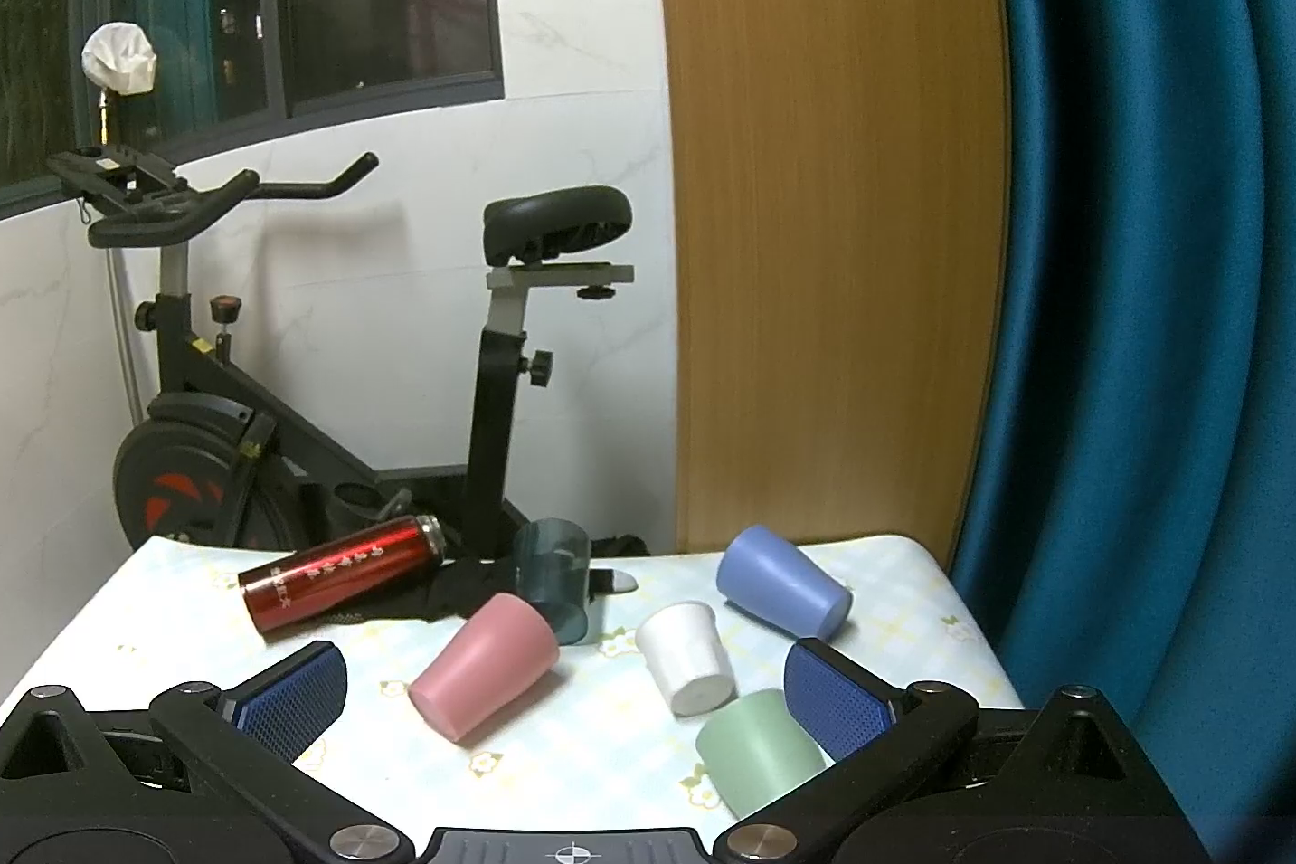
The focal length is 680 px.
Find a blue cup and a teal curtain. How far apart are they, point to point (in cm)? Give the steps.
Blue cup: pixel (784, 580), depth: about 46.2 cm
Teal curtain: pixel (1158, 307), depth: about 33.7 cm
Gap in the image plane: about 31.6 cm
Depth gap = 46.2 - 33.7 = 12.5 cm
Straight-line distance = sqrt(gap in the image plane^2 + depth gap^2) = sqrt(31.6^2 + 12.5^2) = 34.0 cm
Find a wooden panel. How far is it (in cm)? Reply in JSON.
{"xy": [832, 216], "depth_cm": 47.2}
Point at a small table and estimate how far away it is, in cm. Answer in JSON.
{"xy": [172, 623], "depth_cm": 45.0}
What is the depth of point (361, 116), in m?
0.992
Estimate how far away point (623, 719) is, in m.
0.401
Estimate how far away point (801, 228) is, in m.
0.478
